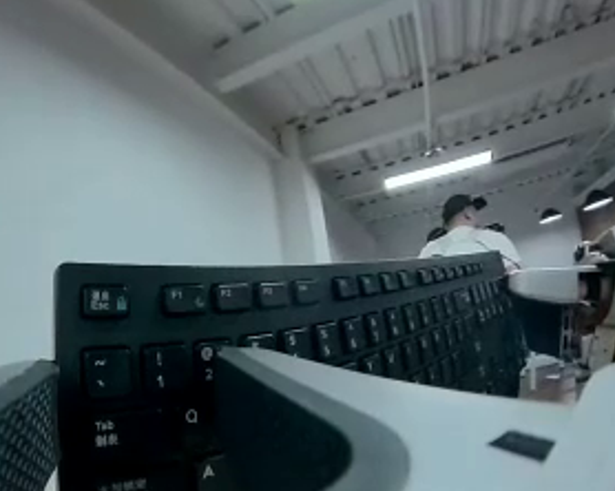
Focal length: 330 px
The surface at (326,87) — depth? Measure in m. Answer in a sentence.
Answer: It's 3.05 metres away.
Can you tell how far the surface at (7,100) is from the camera? Measure in m. Tell me briefly.
Answer: About 0.76 metres from the camera.
What depth would a depth sensor at the camera report for the surface at (91,67)? Measure in m. Answer in a sentence.
Answer: Its depth is about 1.17 metres.
what depth is the surface at (423,27) at
Measure in m. Tell me briefly.
Answer: 2.46 metres, roughly.
